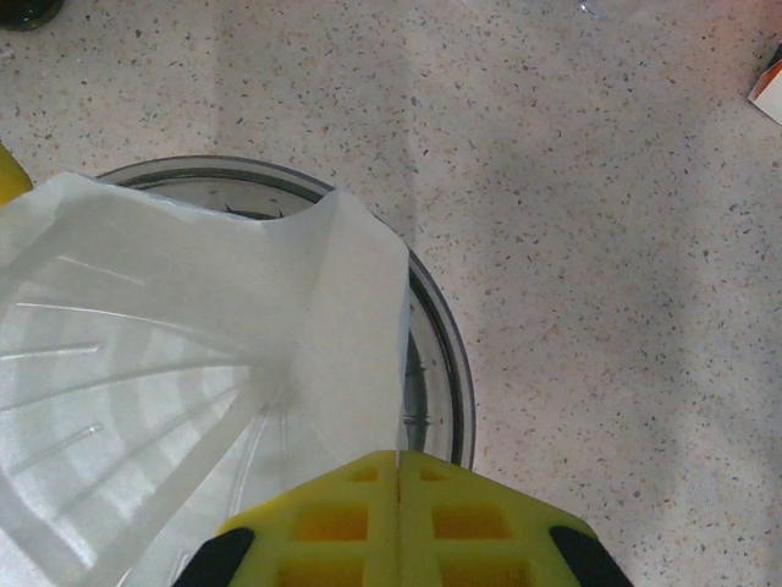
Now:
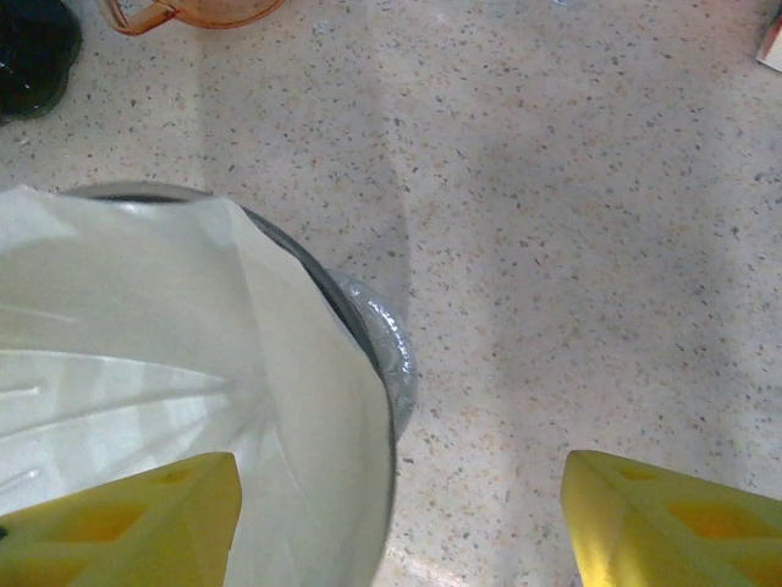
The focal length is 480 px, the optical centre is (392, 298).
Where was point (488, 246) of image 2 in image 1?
[485, 237]
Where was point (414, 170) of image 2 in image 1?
[425, 152]
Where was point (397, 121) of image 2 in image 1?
[414, 101]
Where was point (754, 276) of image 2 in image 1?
[715, 297]
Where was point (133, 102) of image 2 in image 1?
[138, 32]
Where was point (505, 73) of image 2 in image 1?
[523, 71]
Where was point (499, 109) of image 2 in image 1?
[513, 105]
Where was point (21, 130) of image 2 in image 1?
[5, 40]
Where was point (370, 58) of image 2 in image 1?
[395, 31]
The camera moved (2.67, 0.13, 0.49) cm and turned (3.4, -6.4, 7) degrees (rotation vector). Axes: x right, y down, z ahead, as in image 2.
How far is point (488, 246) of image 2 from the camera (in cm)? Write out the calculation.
In image 1: (485, 237)
Lens distortion: small
Corrected for the turn = (485, 237) rotated by (-3.4, 6.4, -7) degrees = (535, 250)
Disparity in x = 535 - 488 = 47 px
Pixels from centre = 535 - 392 = 143 px
Depth = (focal length * move right - pixels from centre * move ahead) / disparity = (480 * 2.67 - 143 * 0.49) / 47 = (1281.6 - 70.07) / 47 = 1211.53 / 47 = 25.8 cm
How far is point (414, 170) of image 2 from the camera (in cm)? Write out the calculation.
In image 1: (425, 152)
Lens distortion: small
Corrected for the turn = (425, 152) rotated by (-3.4, 6.4, -7) degrees = (462, 175)
Disparity in x = 462 - 414 = 48 px
Pixels from centre = 462 - 392 = 70 px
Depth = (focal length * move right - pixels from centre * move ahead) / disparity = (480 * 2.67 - 70 * 0.49) / 48 = (1281.6 - 34.3) / 48 = 1247.3 / 48 = 26.0 cm
